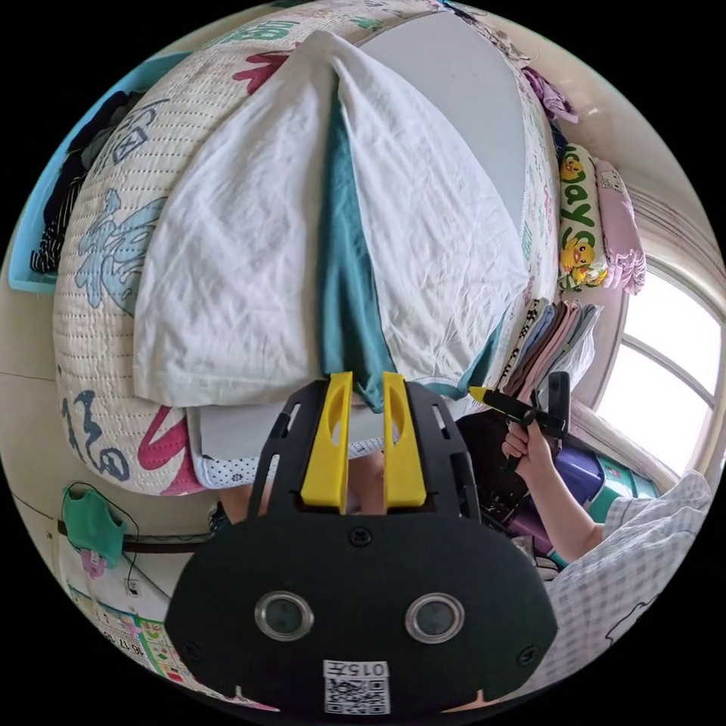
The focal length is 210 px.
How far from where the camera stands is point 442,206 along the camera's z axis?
0.515 feet

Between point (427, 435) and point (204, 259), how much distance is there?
5.52 inches

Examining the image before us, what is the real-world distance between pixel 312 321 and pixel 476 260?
0.727 ft

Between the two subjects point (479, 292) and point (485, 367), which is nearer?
point (479, 292)

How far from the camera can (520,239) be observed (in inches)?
13.42

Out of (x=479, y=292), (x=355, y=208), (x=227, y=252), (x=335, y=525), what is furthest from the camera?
(x=479, y=292)

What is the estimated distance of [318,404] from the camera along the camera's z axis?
96mm

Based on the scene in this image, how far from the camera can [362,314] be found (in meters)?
0.141

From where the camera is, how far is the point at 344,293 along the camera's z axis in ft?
0.430

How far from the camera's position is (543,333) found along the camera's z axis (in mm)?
499

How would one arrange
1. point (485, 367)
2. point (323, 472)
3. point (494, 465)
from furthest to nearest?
point (494, 465), point (485, 367), point (323, 472)

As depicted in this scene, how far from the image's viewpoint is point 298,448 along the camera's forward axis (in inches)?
2.96

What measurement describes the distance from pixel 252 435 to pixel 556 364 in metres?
0.727

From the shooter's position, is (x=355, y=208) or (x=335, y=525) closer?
(x=335, y=525)

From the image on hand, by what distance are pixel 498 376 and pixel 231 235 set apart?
61.7cm

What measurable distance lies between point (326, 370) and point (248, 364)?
5.2cm

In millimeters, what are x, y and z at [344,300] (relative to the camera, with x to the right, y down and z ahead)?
(-14, -45, 133)

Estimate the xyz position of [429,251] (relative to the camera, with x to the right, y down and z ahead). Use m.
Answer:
(0.057, -0.107, 0.169)

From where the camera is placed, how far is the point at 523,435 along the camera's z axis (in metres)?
0.260

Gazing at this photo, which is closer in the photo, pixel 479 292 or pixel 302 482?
pixel 302 482

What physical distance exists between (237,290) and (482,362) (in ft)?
1.172

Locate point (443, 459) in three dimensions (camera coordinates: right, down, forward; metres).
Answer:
(0.029, 0.033, 0.072)

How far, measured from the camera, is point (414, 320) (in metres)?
0.189
